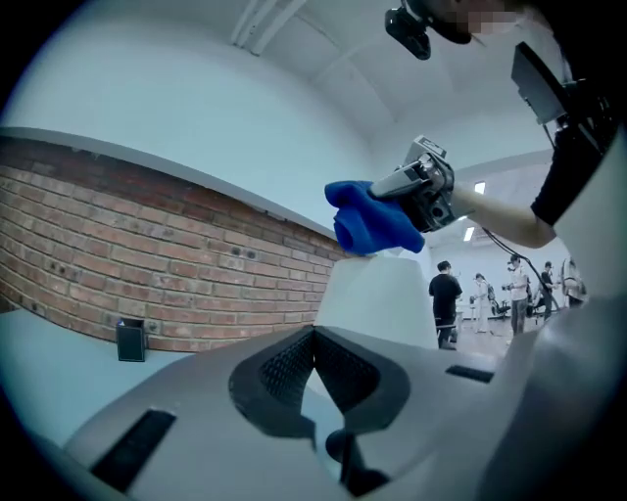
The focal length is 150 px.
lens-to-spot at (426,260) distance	3802 mm
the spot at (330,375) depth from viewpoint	83 mm
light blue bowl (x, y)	no light blue bowl visible
